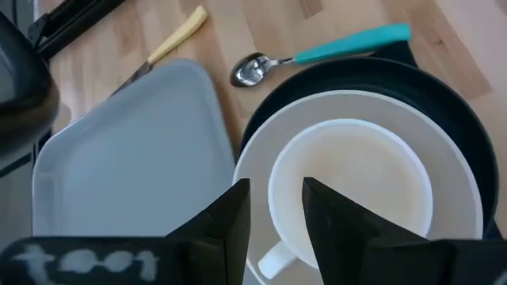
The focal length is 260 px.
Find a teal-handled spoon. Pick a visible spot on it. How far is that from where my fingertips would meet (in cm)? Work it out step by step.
Where the fingertips would meet: pixel (279, 190), depth ≈ 11.0 cm
Teal-handled spoon: pixel (249, 72), depth ≈ 30.0 cm
Forward = object depth − fingertip depth = 30.0 − 11.0 = 19.0 cm
Right of the fingertips ≈ -1.7 cm
Down from the fingertips ≈ -10.5 cm
Straight-line distance = √(forward² + right² + down²) = √(19.0² + (-1.7)² + (-10.5)²) = 21.8 cm
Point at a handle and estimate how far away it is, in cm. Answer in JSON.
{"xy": [363, 42], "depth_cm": 24.5}
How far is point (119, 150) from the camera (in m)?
0.368
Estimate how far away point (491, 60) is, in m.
0.212
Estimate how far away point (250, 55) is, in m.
0.299
